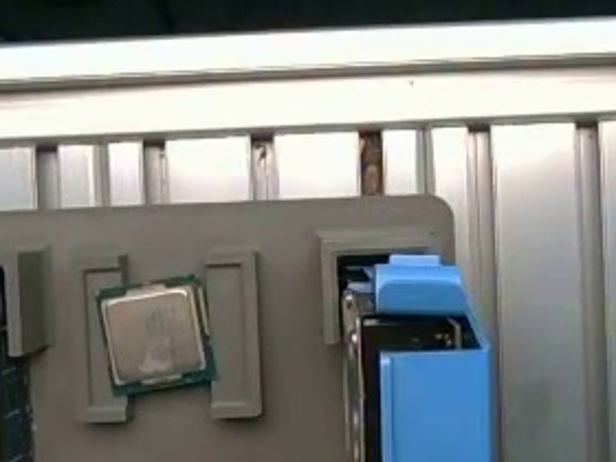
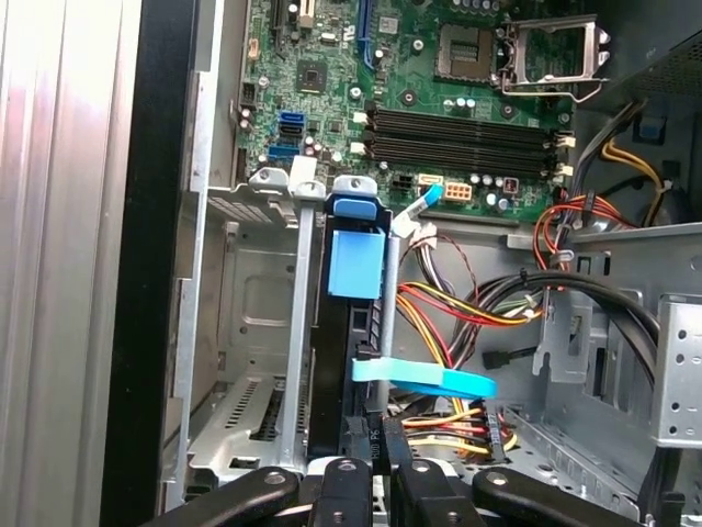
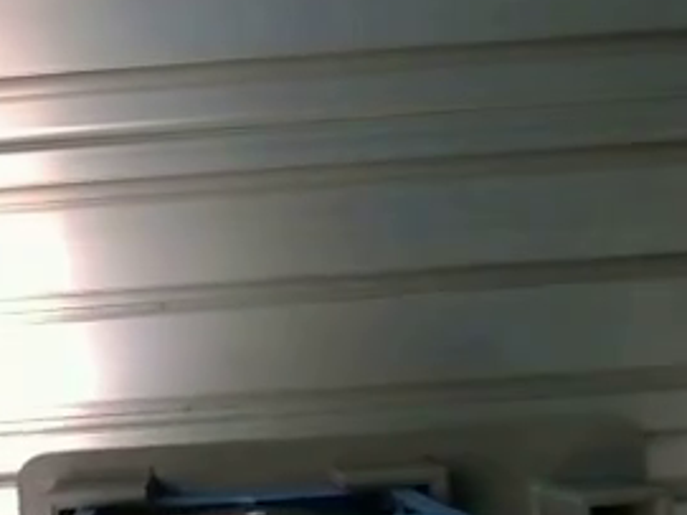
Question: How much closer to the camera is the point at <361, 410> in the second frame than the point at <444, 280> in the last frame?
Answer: 18.5 centimetres.

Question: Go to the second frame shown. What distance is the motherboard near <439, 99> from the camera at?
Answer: 31.8 centimetres.

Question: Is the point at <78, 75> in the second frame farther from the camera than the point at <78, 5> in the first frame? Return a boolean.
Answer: False

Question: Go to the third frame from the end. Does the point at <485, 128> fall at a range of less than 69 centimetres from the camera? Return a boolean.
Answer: True

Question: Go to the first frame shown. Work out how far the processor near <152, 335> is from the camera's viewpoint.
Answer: 30.4 centimetres.

